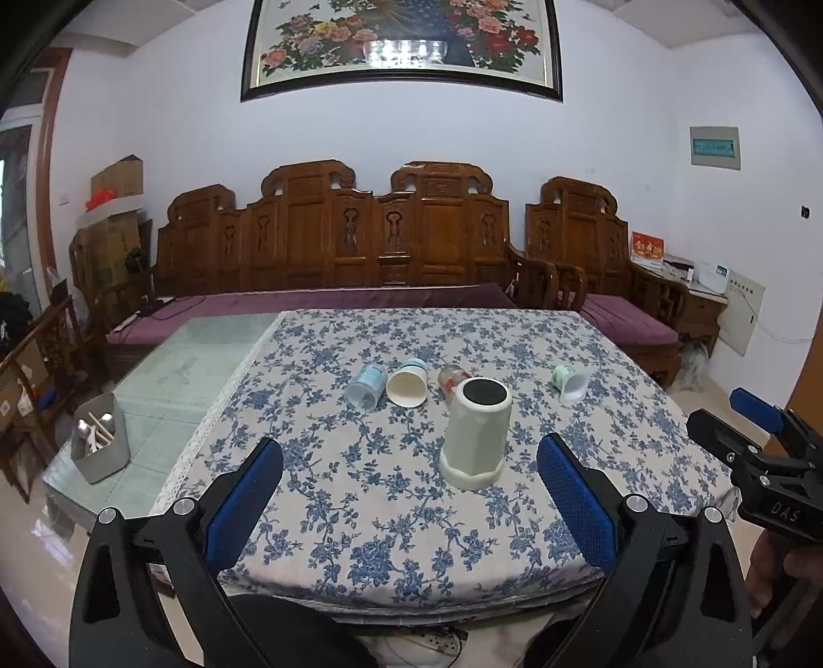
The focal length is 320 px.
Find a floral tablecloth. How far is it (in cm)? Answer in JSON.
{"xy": [360, 514], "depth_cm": 35.6}
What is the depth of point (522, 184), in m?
1.48
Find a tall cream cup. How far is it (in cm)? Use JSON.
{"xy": [476, 437], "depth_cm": 35.5}
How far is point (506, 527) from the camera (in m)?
0.34
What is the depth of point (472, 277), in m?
1.59
